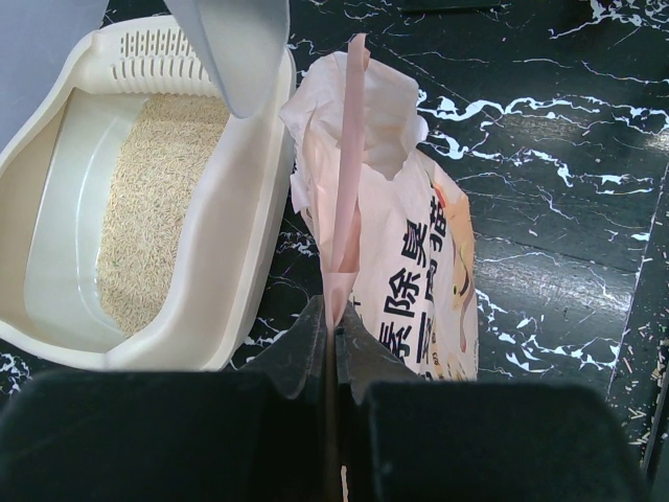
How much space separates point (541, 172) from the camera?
1.246 ft

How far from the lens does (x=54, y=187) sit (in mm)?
454

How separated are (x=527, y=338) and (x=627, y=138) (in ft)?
0.66

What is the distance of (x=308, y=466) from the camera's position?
6.4cm

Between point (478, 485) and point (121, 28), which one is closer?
point (478, 485)

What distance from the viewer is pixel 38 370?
51.8 centimetres

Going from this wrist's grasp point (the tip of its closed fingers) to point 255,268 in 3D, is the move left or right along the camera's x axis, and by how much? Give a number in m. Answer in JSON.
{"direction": "left", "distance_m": 0.068}

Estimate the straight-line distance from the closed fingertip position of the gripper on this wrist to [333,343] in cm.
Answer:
5.0

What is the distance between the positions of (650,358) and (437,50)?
35.1 centimetres

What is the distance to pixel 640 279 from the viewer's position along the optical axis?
0.35 m

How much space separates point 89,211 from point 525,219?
0.49m

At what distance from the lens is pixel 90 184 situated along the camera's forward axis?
19.30 inches

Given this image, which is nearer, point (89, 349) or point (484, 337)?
point (484, 337)

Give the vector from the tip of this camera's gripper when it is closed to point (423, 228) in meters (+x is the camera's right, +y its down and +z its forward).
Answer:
(0.047, -0.033, 0.060)

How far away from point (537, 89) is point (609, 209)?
5.24 inches

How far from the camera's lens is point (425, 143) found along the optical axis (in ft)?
1.36

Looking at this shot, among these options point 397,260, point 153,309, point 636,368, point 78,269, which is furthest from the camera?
point 78,269

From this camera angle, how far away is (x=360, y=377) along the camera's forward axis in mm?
77

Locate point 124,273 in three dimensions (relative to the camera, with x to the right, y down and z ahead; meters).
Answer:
(-0.249, 0.022, 0.477)

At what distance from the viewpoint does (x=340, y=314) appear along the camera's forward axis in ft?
0.39

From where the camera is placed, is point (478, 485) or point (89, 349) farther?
point (89, 349)

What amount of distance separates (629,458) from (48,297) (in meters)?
0.55

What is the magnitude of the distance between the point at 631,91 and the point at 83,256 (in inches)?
24.10

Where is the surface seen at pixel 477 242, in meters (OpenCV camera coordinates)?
(0.135, -0.012, 0.388)

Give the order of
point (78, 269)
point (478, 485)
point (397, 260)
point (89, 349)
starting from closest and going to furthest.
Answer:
point (478, 485) → point (397, 260) → point (89, 349) → point (78, 269)

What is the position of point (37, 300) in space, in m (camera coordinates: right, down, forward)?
(-0.328, 0.050, 0.442)

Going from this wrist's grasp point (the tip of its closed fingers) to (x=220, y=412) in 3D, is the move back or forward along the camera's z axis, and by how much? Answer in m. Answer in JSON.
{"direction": "back", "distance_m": 0.117}
